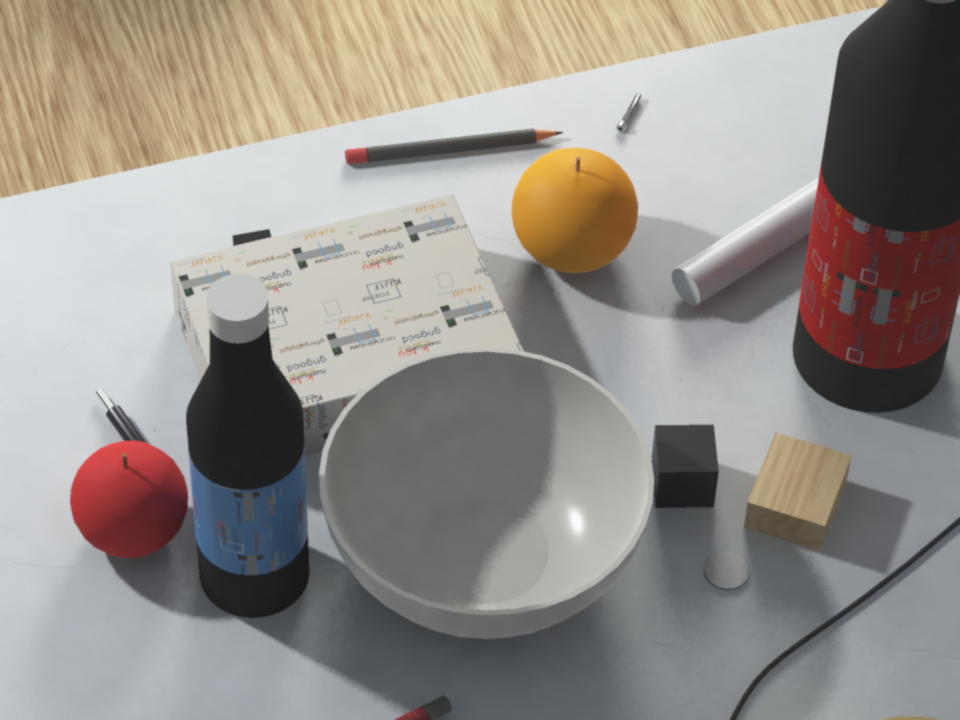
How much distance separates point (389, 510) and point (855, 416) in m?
0.276

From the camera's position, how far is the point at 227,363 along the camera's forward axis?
1.502 meters

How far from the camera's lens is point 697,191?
1849 mm

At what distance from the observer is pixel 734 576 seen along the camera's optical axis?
166.6 centimetres

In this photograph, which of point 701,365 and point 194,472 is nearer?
point 194,472

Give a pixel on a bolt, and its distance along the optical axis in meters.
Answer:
(626, 117), 1.881 meters

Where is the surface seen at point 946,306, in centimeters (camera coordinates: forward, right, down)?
(169.1, 25.8, -3.0)

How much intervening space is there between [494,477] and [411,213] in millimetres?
175

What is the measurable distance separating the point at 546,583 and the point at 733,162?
340mm

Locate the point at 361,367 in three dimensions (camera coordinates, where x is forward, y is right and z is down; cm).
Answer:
(170.0, -6.6, 0.4)

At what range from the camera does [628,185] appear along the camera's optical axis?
1.775 m

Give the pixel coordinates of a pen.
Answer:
[447, 145]

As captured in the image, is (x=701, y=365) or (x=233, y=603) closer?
(x=233, y=603)

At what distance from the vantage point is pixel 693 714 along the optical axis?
1612 mm

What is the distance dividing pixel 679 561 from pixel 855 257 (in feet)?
0.630

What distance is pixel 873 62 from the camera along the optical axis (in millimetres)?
1565

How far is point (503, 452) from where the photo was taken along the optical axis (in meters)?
1.700

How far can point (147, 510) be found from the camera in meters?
1.629

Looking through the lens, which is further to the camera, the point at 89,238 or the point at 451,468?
the point at 89,238
